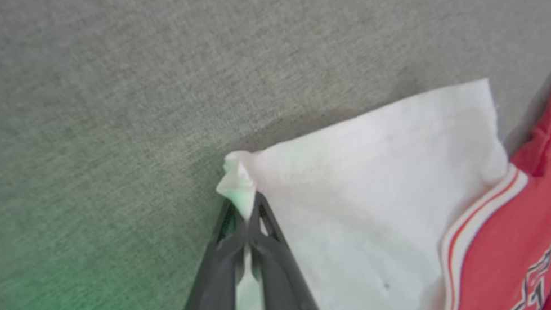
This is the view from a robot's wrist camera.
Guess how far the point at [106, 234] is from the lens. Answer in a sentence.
The distance from the camera to the point at [106, 234] is 9.1 cm.
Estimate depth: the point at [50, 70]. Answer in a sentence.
From the lens, the point at [50, 70] is about 8.4 cm away.
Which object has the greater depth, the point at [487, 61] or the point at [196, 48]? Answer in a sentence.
Measured from the camera, the farther of the point at [487, 61] and the point at [196, 48] is the point at [487, 61].
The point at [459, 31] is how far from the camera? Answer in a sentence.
The z-distance from the camera to the point at [459, 31] is 15.8 cm.
